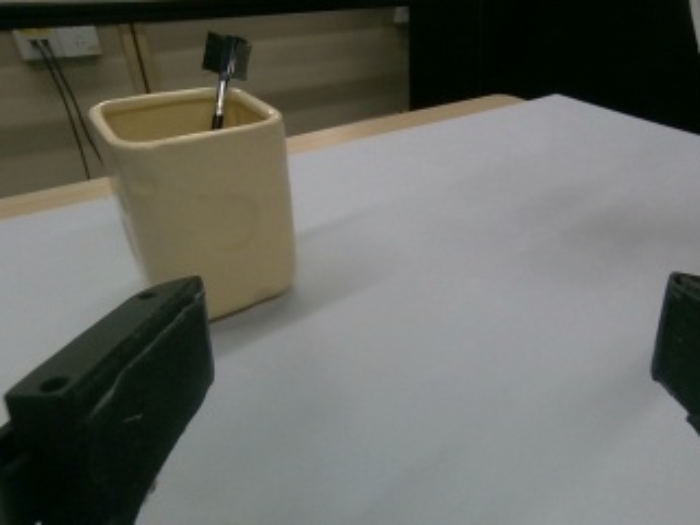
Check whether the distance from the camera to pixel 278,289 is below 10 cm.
no
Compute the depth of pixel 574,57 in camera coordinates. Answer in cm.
115.1 cm
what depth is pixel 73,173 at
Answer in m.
1.365 m
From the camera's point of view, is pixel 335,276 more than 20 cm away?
yes
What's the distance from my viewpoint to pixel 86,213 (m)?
0.391 m
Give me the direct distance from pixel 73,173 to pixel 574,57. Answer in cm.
137.0 cm
